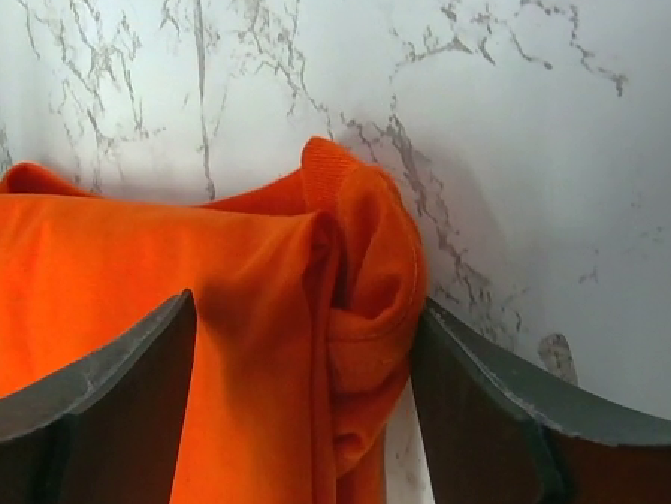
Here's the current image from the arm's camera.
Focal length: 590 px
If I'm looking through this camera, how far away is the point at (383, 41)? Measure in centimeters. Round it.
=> 16 cm
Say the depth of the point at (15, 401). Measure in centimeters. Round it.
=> 8 cm
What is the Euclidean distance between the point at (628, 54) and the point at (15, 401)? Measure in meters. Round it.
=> 0.13 m
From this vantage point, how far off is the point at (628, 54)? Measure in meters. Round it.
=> 0.12 m
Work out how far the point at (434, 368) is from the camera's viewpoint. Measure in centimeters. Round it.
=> 12 cm
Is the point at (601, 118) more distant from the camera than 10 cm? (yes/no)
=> yes
